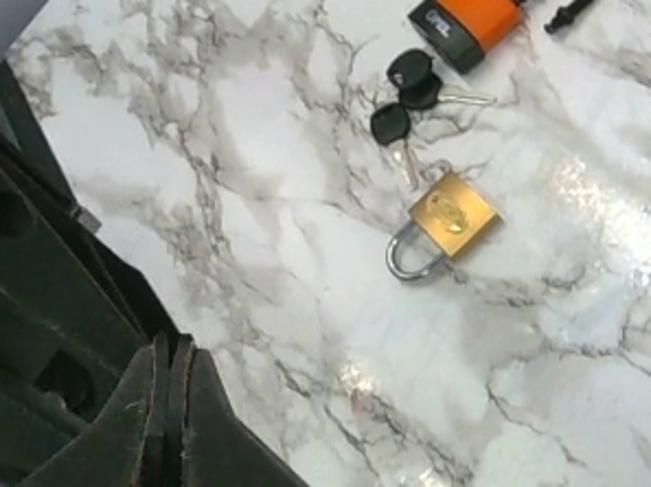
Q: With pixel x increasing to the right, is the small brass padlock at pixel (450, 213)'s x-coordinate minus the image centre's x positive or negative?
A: positive
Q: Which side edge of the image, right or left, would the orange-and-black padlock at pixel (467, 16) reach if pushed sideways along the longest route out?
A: left
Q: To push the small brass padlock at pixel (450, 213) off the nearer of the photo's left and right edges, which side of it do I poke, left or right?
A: left
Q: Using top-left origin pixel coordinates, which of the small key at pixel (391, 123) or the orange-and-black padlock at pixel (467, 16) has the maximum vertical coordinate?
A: the small key
